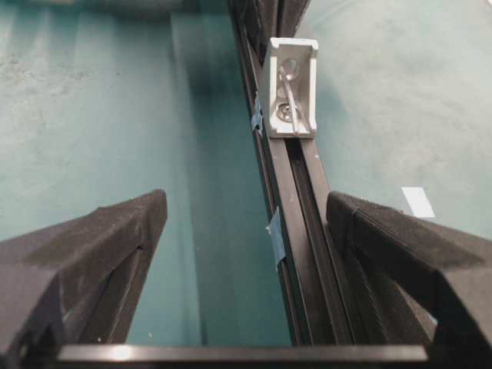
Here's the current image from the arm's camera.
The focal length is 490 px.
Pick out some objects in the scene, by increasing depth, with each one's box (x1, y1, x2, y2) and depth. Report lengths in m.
- blue tape piece: [268, 208, 285, 268]; 0.176 m
- silver metal corner bracket: [258, 38, 318, 138]; 0.199 m
- blue tape piece: [251, 93, 263, 135]; 0.209 m
- white paper piece: [401, 187, 435, 218]; 0.228 m

